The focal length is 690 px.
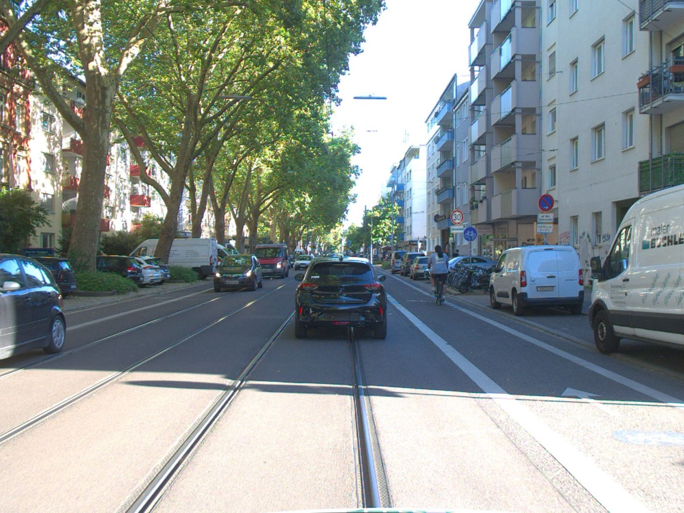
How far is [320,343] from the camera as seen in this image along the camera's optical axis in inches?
466

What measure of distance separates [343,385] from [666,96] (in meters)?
17.6

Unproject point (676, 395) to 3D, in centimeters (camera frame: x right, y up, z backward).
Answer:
(378, -149, -767)

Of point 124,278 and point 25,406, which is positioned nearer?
point 25,406

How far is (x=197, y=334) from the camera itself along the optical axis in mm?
13219

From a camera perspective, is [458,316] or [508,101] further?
[508,101]

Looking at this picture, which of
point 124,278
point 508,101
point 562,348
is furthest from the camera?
point 508,101

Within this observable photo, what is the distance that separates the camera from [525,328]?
49.5 feet

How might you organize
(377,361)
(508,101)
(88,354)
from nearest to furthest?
(377,361) → (88,354) → (508,101)

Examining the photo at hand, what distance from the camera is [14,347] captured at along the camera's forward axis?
940cm

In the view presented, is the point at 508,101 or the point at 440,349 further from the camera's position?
the point at 508,101

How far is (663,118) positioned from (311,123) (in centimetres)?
3620

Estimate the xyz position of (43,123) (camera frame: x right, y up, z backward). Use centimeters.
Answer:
(-2137, 906, -5011)

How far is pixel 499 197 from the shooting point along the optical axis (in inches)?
1605

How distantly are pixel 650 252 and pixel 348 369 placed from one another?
15.3ft

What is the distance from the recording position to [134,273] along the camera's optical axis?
3073 centimetres

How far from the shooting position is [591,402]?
7.28 meters

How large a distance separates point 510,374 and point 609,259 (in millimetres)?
3542

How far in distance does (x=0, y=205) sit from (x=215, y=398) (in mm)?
33347

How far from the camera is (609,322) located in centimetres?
1133

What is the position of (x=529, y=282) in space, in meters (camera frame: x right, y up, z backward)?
(4.87, -0.64, -17.80)

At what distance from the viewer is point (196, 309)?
62.3ft

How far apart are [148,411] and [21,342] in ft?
11.9
